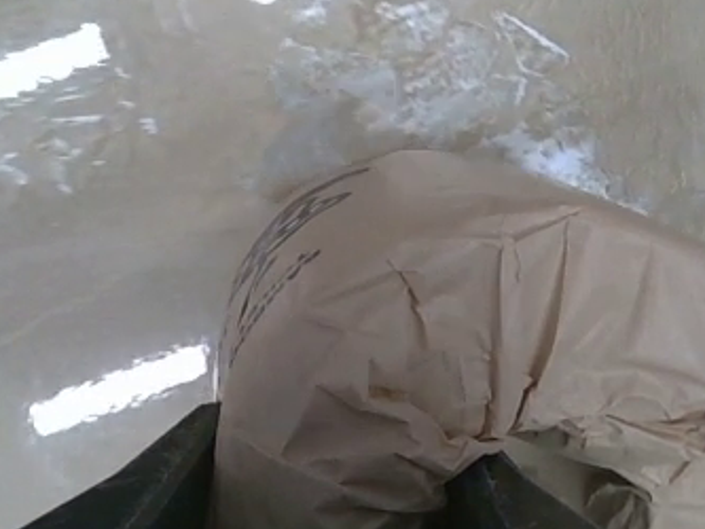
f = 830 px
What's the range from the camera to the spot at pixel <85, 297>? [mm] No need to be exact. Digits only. 247
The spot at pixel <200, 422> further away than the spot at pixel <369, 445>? Yes.
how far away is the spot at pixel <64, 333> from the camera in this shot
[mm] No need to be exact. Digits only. 249
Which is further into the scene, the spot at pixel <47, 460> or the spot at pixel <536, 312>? spot at pixel <47, 460>
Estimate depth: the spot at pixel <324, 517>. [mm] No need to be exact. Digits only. 109
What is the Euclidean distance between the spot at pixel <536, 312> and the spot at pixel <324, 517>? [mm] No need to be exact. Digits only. 40
